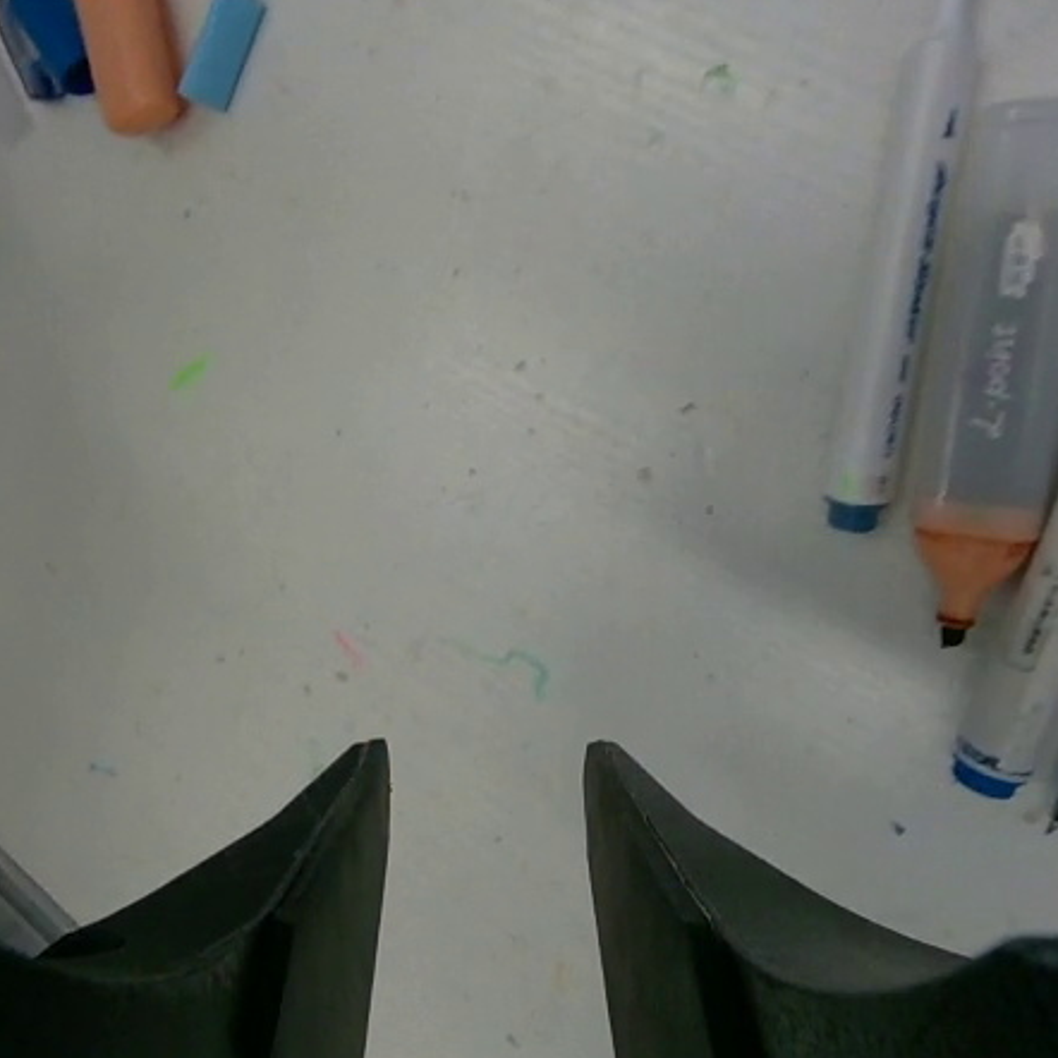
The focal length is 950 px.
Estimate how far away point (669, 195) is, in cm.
20.7
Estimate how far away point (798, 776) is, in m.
0.223
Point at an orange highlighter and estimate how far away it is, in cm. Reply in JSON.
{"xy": [1030, 209], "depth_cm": 16.5}
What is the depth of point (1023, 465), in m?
0.174
